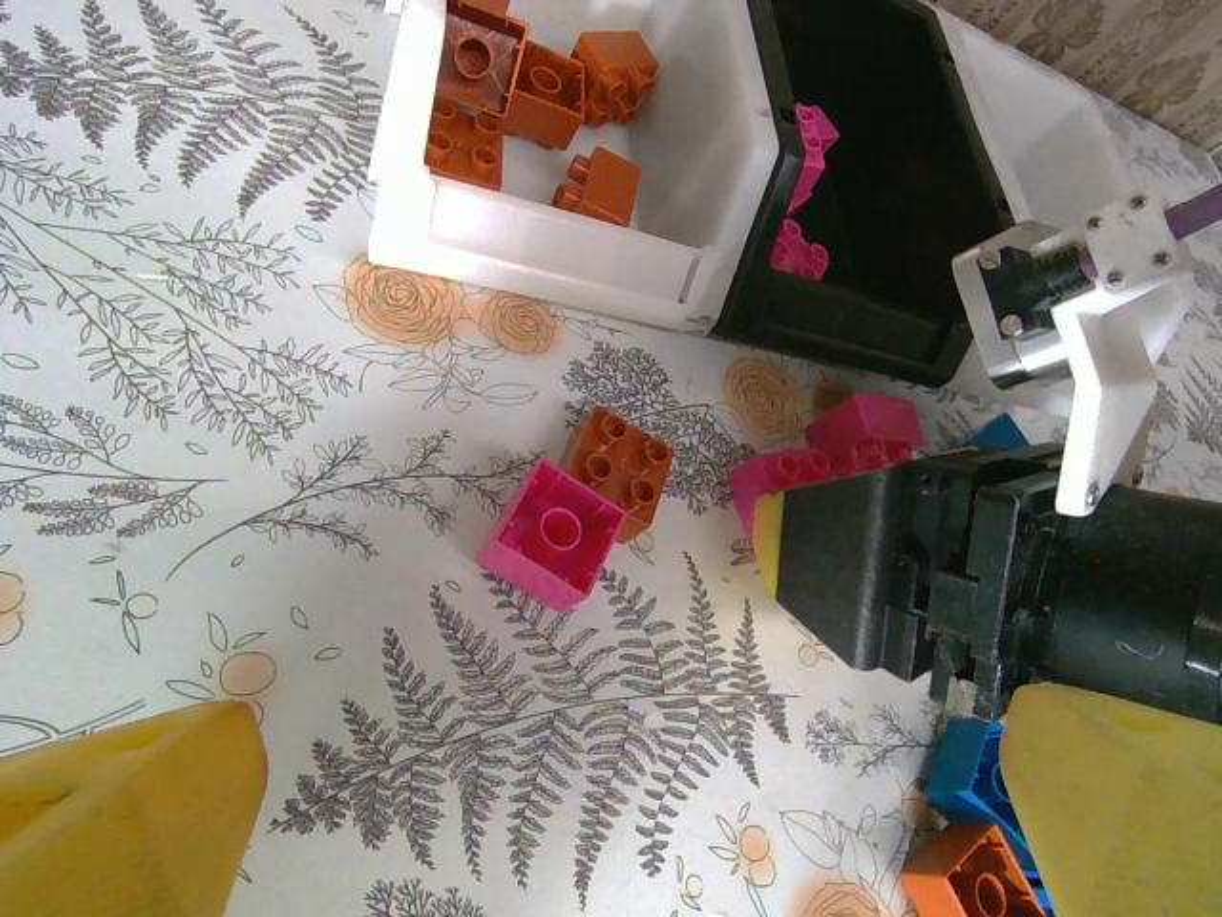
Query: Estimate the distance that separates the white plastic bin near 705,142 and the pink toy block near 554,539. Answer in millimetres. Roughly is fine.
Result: 158 millimeters
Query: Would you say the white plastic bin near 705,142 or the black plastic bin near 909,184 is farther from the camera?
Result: the black plastic bin
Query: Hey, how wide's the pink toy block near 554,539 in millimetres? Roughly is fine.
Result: 32 millimeters
